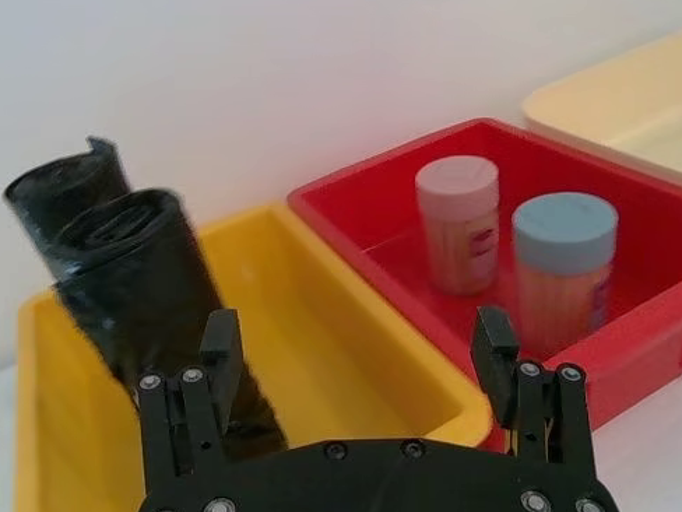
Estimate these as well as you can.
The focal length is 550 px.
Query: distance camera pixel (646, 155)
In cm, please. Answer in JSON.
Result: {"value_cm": 47.4}
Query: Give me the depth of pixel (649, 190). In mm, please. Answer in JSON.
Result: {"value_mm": 306}
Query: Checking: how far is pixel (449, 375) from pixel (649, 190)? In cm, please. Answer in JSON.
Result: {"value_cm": 18.2}
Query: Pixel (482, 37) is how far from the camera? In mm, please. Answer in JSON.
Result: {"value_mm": 472}
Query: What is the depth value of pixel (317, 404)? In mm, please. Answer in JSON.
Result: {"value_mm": 302}
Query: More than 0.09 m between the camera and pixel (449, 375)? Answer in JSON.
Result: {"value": true}
